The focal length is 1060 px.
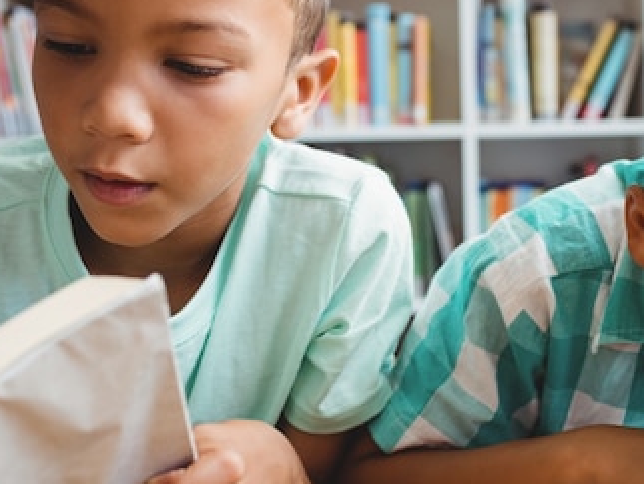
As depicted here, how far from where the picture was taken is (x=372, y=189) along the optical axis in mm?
949

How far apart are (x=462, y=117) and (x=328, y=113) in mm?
363

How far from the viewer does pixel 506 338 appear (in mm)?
824

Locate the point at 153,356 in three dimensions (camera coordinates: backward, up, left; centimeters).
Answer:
(-49, -5, 8)

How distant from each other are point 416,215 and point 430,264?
13 centimetres

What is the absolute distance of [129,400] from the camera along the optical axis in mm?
493

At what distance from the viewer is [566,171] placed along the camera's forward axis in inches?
116

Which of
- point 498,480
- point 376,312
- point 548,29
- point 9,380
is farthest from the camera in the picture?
point 548,29

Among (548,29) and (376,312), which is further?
(548,29)

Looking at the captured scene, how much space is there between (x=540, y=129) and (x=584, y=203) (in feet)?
5.78

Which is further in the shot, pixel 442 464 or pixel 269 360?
pixel 269 360

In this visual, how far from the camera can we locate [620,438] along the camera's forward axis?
2.38ft

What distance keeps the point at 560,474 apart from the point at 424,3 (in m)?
2.37

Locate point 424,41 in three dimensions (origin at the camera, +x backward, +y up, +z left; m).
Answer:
(-2.64, 0.50, -0.26)

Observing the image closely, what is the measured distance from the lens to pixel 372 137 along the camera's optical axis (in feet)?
8.58

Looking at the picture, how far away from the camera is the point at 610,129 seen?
2.54 meters

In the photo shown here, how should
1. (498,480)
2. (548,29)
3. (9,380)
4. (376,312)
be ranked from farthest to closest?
(548,29), (376,312), (498,480), (9,380)

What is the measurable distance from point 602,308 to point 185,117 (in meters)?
0.35

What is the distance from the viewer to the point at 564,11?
9.58ft

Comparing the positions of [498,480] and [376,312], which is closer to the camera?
[498,480]

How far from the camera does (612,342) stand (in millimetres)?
801

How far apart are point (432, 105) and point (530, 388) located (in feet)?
7.15

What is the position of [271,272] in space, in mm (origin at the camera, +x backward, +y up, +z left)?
(-941, -27, 44)
